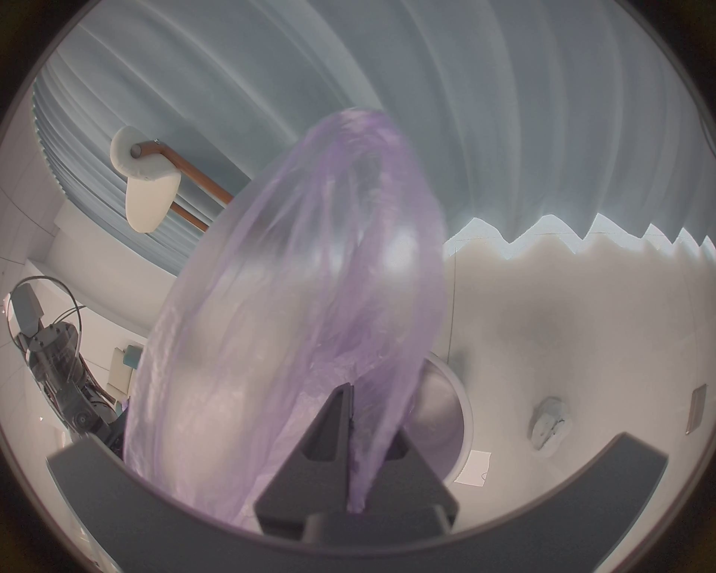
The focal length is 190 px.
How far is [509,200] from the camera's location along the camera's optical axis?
0.327 metres

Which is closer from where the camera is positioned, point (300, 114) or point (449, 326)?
point (300, 114)

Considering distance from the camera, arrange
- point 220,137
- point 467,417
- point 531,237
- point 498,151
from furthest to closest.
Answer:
point 531,237, point 220,137, point 498,151, point 467,417

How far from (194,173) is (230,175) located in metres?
0.215

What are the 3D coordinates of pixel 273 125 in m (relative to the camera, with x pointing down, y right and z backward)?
(-0.400, -0.206, -0.361)

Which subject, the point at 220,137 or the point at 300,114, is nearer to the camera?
the point at 300,114

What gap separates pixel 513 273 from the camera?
15.91 inches

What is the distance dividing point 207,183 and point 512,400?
81.5 centimetres

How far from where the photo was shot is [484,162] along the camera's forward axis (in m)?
0.314

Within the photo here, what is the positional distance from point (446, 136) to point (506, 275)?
0.356m

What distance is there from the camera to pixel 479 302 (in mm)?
428

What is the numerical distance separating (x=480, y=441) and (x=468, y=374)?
0.493 ft

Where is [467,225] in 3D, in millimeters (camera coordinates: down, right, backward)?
(-182, 323, -497)

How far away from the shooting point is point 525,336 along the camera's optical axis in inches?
13.10

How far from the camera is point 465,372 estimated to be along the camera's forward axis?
37.6 cm

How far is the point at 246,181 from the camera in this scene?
45.2 cm

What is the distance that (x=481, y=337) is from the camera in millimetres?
391

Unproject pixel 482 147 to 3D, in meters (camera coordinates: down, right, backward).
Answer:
(-0.279, 0.251, -0.287)

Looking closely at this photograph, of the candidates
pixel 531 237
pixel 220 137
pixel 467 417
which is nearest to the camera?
pixel 467 417

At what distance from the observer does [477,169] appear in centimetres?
34.6

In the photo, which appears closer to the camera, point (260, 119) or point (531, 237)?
point (260, 119)

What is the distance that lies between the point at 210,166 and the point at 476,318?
2.846 ft

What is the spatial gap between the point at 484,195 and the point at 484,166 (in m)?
0.090
